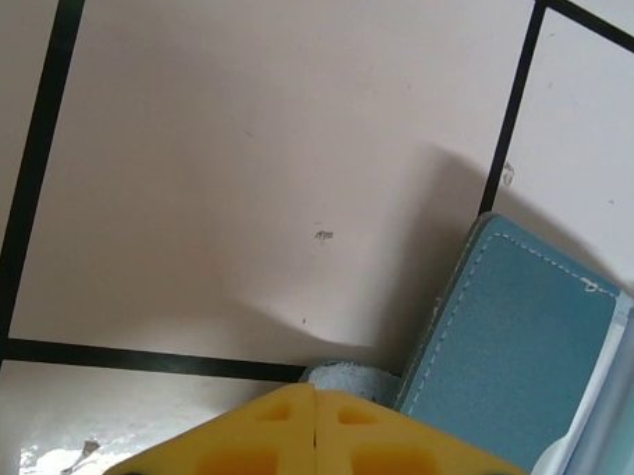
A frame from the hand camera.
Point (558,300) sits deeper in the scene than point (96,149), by 4.0 centimeters.
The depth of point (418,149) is 12.5 centimeters.
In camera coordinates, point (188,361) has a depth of 11.1 centimeters.
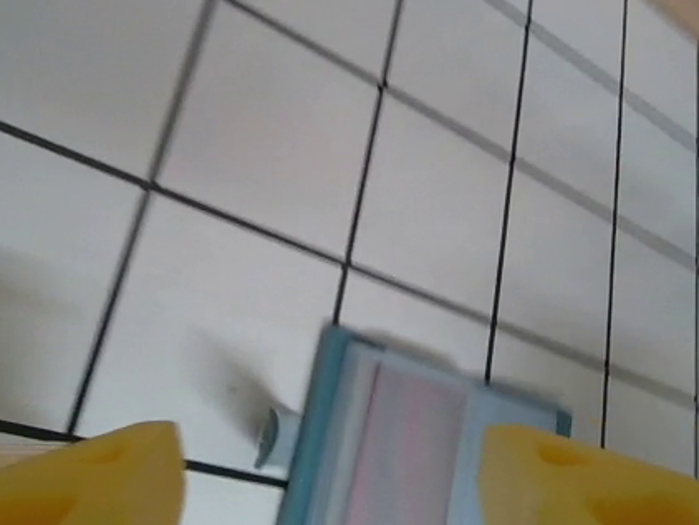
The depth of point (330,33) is 32.5 centimeters.
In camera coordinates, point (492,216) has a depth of 37.5 centimeters.
